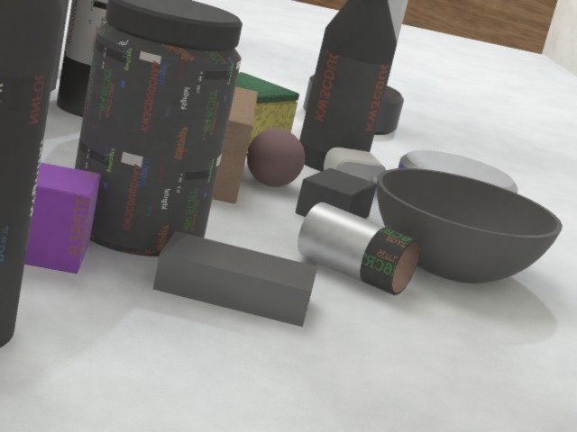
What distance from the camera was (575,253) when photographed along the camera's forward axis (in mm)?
734

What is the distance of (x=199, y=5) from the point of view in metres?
0.565

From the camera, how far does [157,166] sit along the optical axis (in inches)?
21.10

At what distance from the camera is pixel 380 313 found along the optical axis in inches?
21.83

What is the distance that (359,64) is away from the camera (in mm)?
763

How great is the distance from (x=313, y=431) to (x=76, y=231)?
0.162m

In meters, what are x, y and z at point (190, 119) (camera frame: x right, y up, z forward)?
(-0.049, 0.049, 0.533)

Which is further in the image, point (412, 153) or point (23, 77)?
point (412, 153)

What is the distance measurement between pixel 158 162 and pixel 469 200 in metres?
0.239

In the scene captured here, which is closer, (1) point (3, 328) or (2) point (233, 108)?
(1) point (3, 328)

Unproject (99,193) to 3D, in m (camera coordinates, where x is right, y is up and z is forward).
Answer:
(-0.097, 0.011, 0.545)

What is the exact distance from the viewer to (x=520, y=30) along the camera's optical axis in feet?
10.769

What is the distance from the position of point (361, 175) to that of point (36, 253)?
0.994 feet

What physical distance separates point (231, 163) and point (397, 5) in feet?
1.058

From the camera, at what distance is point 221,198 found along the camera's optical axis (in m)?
0.671

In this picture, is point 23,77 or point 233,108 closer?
point 23,77

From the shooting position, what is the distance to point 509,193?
26.73 inches
